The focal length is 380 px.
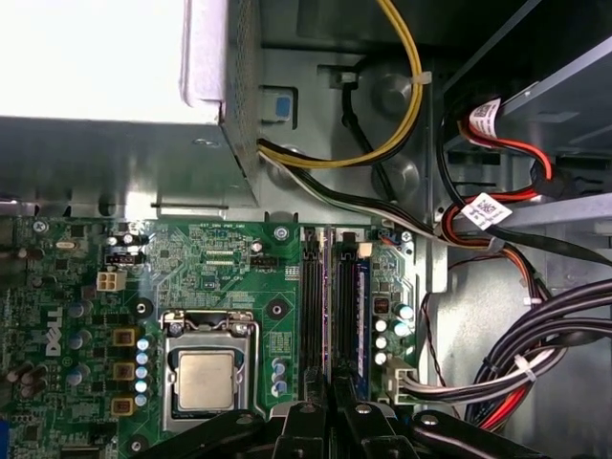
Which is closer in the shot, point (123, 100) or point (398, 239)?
point (123, 100)

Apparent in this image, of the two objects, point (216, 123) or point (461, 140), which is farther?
point (461, 140)

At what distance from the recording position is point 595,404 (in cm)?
24.7

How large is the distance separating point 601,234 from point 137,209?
25.3 cm

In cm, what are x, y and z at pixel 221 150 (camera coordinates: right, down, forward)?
(-2.1, -2.1, 9.6)

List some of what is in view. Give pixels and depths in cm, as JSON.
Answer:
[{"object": "processor socket", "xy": [206, 379], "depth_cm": 20.5}, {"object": "blue label", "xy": [362, 316], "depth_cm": 20.2}]

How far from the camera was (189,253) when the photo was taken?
0.701ft

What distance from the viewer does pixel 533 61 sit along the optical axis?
0.493 feet

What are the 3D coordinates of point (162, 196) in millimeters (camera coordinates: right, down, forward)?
(-71, -19, 189)

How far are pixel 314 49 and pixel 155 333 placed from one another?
0.19m

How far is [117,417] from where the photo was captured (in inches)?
8.12

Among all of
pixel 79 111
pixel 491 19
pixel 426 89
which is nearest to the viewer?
pixel 79 111

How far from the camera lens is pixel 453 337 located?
23.8cm

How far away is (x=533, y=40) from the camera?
15.0cm

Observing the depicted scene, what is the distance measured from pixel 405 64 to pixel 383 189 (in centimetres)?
8.2

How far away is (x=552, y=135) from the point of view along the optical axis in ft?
0.65

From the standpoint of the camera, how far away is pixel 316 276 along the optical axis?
0.21 metres

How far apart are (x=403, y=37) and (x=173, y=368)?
0.645 ft
